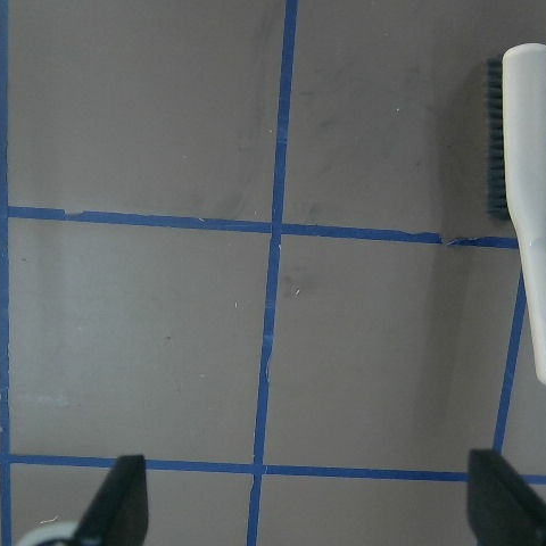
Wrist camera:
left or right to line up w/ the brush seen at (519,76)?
Right

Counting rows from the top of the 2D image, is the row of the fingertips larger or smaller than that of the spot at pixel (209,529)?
Smaller

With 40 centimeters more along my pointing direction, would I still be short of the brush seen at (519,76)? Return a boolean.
False

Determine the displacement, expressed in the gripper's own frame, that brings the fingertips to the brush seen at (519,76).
Right 18.7 centimeters, up 18.7 centimeters, forward 28.1 centimeters

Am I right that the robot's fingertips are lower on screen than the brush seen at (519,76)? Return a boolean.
True

